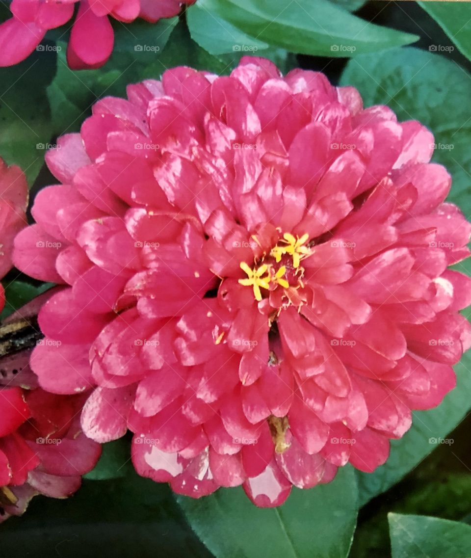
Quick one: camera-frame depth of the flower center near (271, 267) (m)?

0.148 m

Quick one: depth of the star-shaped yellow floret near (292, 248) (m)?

0.148 m

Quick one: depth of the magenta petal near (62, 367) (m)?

0.149 m

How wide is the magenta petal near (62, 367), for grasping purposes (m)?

0.014 m

